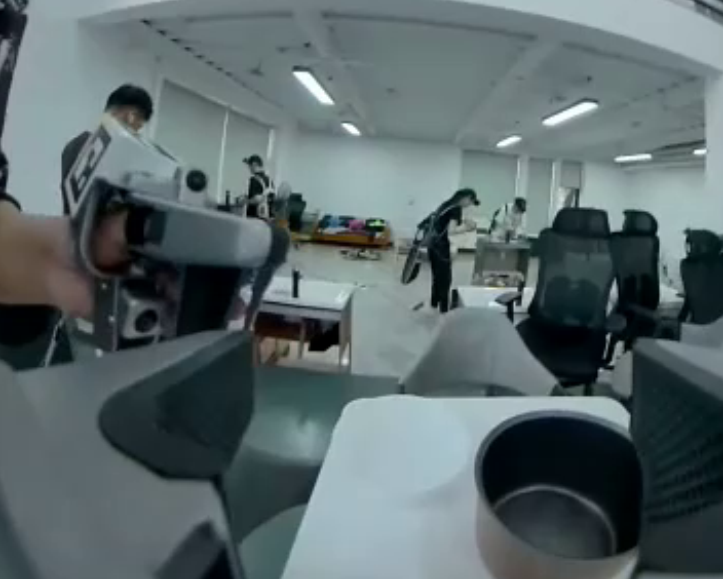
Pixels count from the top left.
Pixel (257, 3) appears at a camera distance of 5 feet.
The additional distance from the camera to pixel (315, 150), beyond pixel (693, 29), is 14 feet.
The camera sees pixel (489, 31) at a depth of 6 feet.
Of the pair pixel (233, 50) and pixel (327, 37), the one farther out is pixel (233, 50).
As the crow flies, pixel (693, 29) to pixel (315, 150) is 18 feet.
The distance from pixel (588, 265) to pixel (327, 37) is 10 feet.
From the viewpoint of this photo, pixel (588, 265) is 5 feet away.
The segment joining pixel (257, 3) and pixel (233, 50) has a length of 5 feet.
